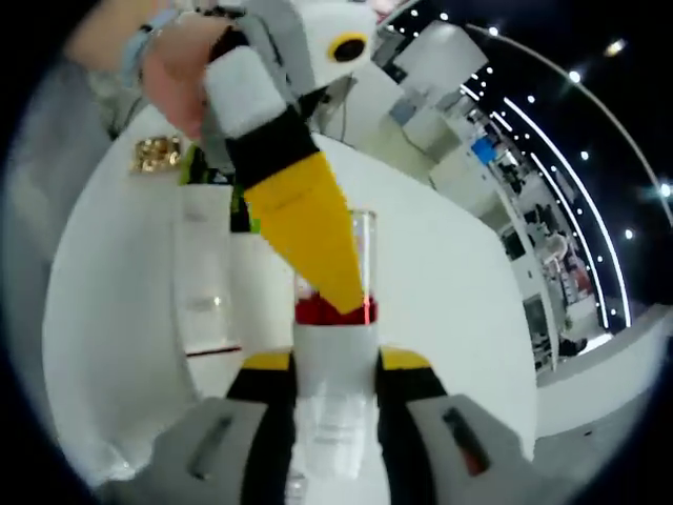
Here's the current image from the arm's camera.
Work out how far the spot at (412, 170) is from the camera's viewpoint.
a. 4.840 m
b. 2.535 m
b.
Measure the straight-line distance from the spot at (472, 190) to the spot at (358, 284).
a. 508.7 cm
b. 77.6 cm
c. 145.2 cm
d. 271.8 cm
d.
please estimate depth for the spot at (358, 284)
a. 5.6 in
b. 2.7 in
b.
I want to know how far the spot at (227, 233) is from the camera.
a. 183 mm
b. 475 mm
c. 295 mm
a.
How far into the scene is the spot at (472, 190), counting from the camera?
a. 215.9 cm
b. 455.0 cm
a.
